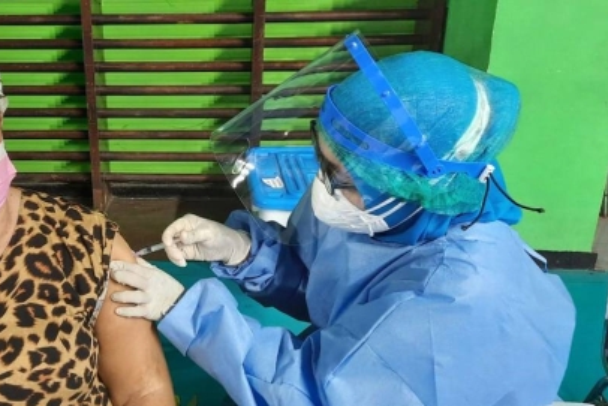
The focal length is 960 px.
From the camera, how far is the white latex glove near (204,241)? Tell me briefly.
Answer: About 1346 mm.
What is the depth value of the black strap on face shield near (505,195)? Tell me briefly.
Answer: The camera is 1148 mm from the black strap on face shield near (505,195).
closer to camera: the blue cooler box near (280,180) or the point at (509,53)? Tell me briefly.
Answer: The blue cooler box near (280,180) sits closer.
